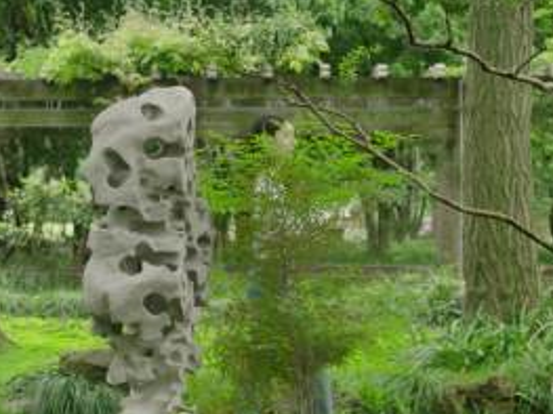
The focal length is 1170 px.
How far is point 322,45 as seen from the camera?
13809 mm

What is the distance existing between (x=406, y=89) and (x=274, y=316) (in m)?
9.21

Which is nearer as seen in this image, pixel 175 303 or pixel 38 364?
pixel 175 303

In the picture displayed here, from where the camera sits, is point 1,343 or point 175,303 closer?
point 175,303

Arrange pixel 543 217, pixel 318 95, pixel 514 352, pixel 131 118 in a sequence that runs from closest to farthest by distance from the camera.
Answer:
pixel 131 118, pixel 514 352, pixel 318 95, pixel 543 217

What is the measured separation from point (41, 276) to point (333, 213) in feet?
31.7

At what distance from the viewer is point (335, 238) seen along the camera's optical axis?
217 inches

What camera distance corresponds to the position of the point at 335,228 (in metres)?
5.55

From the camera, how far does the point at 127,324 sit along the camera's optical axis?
198 inches

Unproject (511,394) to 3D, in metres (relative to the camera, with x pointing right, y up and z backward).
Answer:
(1.52, -1.21, -7.73)

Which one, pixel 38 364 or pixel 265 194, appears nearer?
pixel 265 194

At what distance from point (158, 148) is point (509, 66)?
4930 mm

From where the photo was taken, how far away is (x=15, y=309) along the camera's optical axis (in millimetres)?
12447

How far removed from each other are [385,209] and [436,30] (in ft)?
10.1

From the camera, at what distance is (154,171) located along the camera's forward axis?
5.10 m

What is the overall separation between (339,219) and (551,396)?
277cm

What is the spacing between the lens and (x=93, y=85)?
1390cm

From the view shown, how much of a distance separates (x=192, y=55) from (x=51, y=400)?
24.0 ft

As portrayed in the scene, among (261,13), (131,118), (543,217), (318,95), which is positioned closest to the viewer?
(131,118)

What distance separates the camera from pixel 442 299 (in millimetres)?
11000

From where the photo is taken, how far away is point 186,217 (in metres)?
5.29

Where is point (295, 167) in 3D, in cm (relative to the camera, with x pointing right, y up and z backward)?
(8, 18, -536)

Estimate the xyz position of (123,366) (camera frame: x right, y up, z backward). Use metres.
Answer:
(-0.68, -0.71, -5.14)
